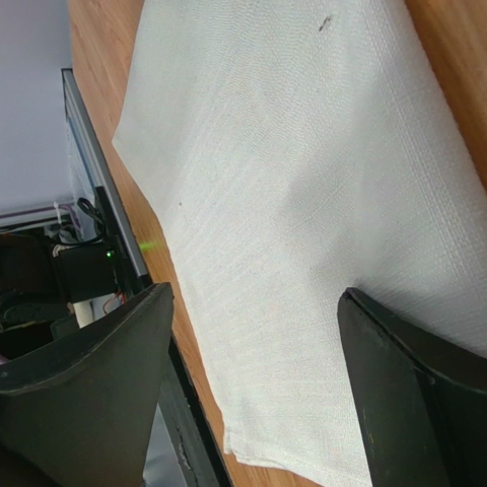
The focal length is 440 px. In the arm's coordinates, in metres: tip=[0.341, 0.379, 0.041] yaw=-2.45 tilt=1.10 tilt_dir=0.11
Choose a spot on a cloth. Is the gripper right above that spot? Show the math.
Cloth: at (288, 142)
Going straight down, the gripper lands at: (320, 274)
Gap right in the picture ≈ -0.021 m
Gap up in the picture ≈ 0.045 m
Picture right, in the arm's axes = (cos(yaw), sin(yaw)) = (cos(-2.45), sin(-2.45)) = (-0.770, -0.638)
Picture up, in the arm's axes = (-sin(yaw), cos(yaw)) = (0.638, -0.770)
Move = gap right × picture right + gap up × picture up = -0.021 × (-0.770, -0.638) + 0.045 × (0.638, -0.770) = (0.045, -0.021) m
Goal = tip + move = (0.341, 0.379) + (0.045, -0.021) = (0.386, 0.358) m
Length of the move = √(0.045² + (-0.021)²) = 0.050 m
Lined up (within 0.02 m)? 0.050 ≥ 0.02, so no
